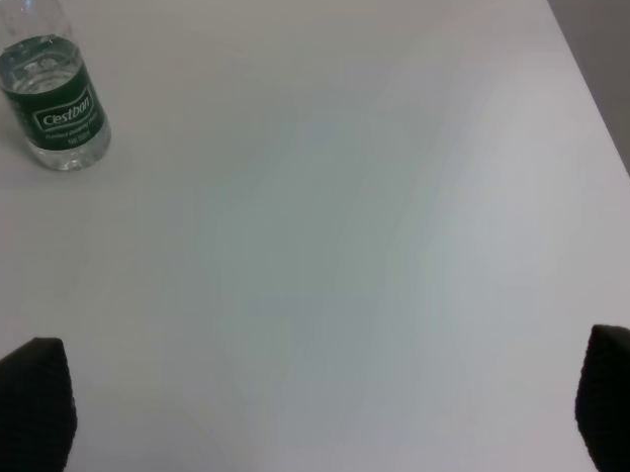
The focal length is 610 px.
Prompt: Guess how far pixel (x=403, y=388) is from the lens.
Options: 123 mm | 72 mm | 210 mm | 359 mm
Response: 359 mm

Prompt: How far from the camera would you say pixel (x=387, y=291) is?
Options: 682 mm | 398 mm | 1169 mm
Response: 398 mm

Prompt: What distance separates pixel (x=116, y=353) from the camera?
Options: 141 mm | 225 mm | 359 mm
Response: 359 mm

